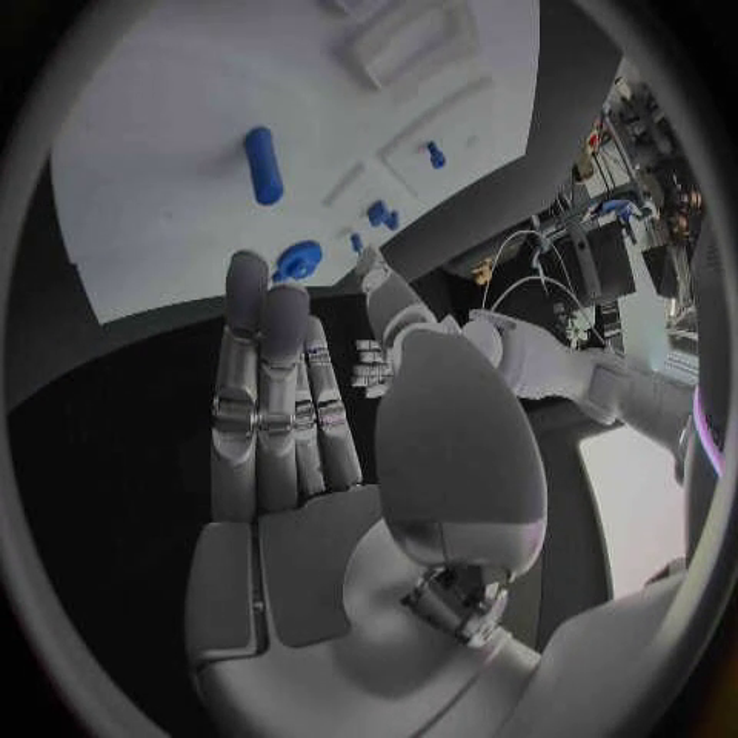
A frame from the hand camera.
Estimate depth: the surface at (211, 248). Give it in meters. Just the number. 0.150
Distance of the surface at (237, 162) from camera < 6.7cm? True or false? false
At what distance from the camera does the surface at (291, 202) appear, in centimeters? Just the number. 15.8
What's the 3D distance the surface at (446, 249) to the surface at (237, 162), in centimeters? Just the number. 55.5
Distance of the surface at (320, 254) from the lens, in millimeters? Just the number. 250
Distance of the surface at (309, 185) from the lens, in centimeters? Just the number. 14.9
